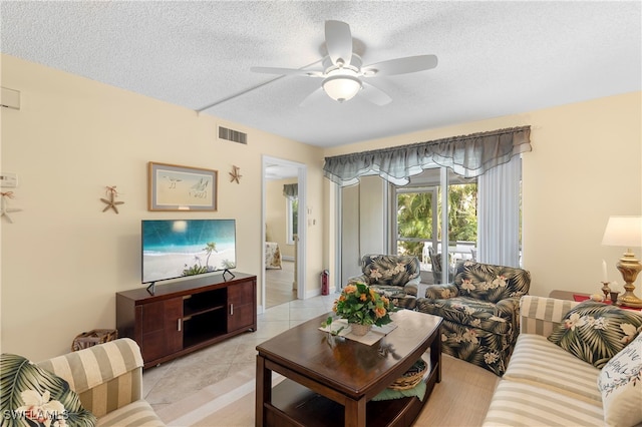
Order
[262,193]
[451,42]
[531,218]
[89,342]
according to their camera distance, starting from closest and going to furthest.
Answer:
[451,42]
[89,342]
[531,218]
[262,193]

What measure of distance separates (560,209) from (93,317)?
471 cm

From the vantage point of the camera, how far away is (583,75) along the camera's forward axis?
248 cm

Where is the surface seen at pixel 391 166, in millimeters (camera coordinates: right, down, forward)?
(1035, -683, 4340)

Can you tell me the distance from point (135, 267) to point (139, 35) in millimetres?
2053

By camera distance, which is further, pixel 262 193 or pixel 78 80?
pixel 262 193

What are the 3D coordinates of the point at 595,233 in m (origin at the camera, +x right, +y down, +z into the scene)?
(2.77, 0.20, 3.00)

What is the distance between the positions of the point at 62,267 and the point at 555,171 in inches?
190

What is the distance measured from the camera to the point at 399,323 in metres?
2.35

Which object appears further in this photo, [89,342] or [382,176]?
[382,176]

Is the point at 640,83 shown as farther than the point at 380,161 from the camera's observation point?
No

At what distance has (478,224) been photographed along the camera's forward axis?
145 inches

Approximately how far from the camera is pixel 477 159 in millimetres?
3570

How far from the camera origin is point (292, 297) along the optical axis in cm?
496

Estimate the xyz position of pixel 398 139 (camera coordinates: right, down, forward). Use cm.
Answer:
(115, -109, 437)

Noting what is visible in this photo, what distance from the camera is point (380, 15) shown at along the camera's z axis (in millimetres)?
1745

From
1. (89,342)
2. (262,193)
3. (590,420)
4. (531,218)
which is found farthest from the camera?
(262,193)

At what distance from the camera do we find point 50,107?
2420mm

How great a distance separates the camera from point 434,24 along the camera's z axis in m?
1.83

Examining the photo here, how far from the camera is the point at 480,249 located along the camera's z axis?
3.66 m

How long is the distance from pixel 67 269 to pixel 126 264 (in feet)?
1.47

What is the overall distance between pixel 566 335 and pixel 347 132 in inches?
128

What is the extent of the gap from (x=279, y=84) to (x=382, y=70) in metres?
1.11
